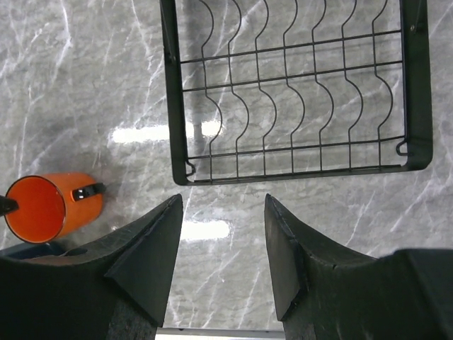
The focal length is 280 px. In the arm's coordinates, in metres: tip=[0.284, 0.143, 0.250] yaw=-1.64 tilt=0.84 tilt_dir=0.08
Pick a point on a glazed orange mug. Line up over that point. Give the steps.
Glazed orange mug: pixel (44, 207)
Where the gripper would land: (259, 174)
Gap right in the picture ≈ -0.300 m
Gap up in the picture ≈ -0.046 m
Picture right, in the arm's axes = (cos(yaw), sin(yaw)) = (cos(-1.64), sin(-1.64)) = (-0.069, -0.998)
Picture up, in the arm's axes = (-sin(yaw), cos(yaw)) = (0.998, -0.069)
Move = gap right × picture right + gap up × picture up = -0.300 × (-0.069, -0.998) + (-0.046) × (0.998, -0.069) = (-0.025, 0.303) m
New position = tip + move = (0.284, 0.143) + (-0.025, 0.303) = (0.259, 0.446) m
Length of the move = √((-0.025)² + 0.303²) = 0.304 m
Lined up to begin with (within 0.02 m)? 0.304 ≥ 0.02, so no
